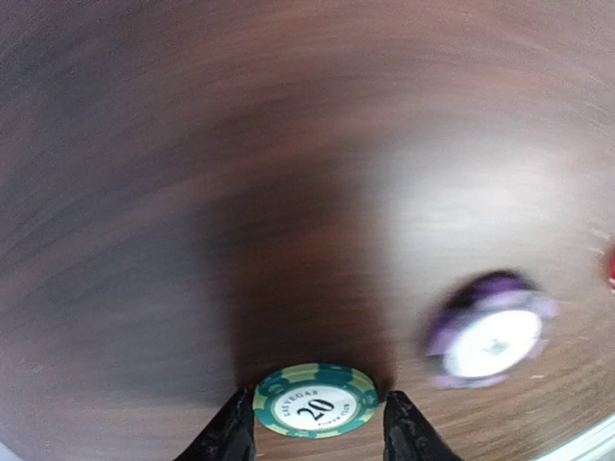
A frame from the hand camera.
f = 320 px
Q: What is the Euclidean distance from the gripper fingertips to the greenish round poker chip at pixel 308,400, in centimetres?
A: 0.9 centimetres
